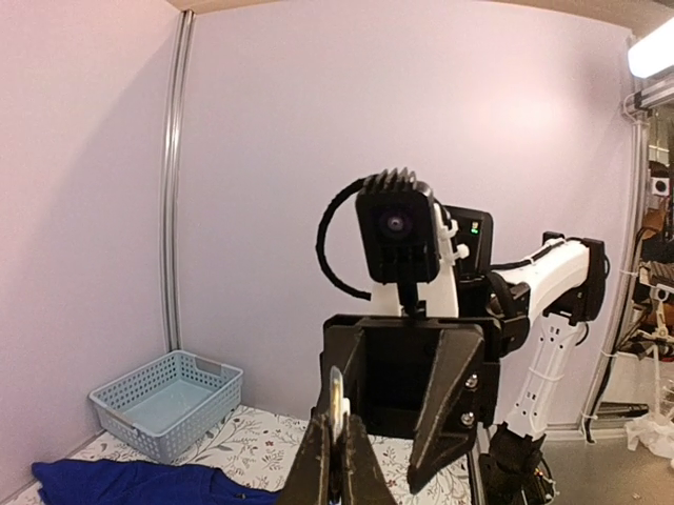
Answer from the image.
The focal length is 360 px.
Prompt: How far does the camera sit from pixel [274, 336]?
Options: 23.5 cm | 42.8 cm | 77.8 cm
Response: 77.8 cm

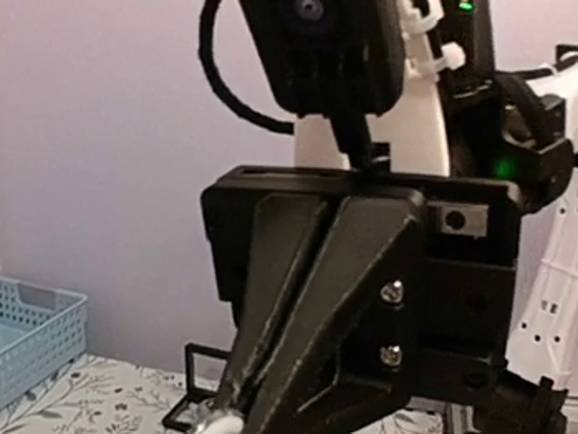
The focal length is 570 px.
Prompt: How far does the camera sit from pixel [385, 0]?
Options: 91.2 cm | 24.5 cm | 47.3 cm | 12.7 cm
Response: 12.7 cm

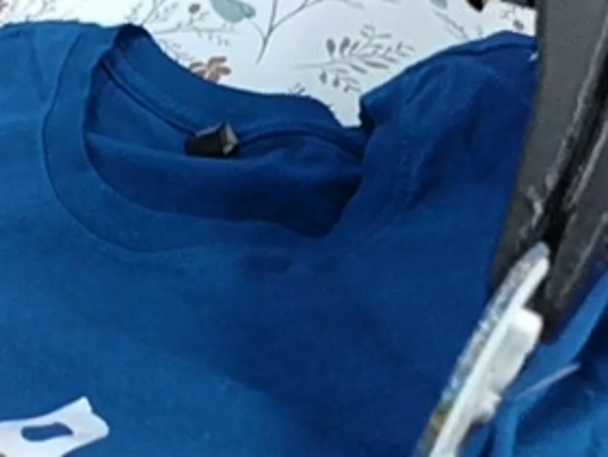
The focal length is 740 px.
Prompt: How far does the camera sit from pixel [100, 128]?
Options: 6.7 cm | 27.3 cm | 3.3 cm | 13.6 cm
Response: 27.3 cm

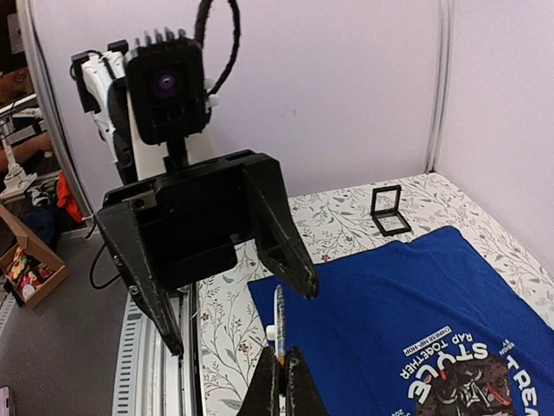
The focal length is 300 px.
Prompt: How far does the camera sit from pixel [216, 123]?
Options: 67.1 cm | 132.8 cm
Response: 67.1 cm

